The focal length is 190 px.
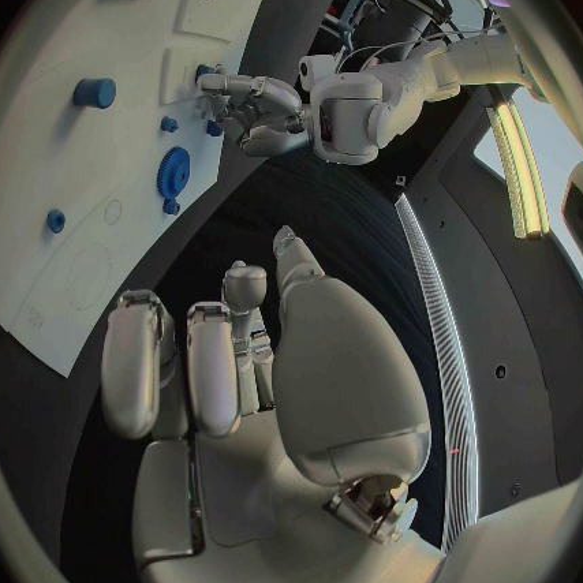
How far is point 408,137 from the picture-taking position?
2119mm

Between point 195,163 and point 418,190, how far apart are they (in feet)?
9.769

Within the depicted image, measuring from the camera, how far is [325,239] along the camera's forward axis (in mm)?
1062

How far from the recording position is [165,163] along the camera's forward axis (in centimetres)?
18.0

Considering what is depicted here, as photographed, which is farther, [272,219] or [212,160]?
[272,219]

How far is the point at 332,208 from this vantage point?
1330 mm

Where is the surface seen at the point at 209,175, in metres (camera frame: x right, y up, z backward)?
(-0.165, 0.190, -0.326)

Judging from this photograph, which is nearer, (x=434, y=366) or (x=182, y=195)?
(x=182, y=195)

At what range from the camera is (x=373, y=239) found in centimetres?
144.0

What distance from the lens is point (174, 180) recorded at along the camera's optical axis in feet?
0.653

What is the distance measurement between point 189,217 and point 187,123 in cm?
17.2

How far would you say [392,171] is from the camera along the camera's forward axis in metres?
2.365

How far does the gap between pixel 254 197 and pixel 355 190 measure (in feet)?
4.604

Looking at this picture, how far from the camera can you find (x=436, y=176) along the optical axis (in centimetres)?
192.4

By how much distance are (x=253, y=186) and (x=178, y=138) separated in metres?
0.849

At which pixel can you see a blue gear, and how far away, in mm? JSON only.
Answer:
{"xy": [174, 178], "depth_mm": 197}

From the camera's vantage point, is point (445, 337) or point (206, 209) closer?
point (206, 209)

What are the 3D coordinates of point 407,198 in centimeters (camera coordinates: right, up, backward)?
(175.8, 114.4, -236.1)
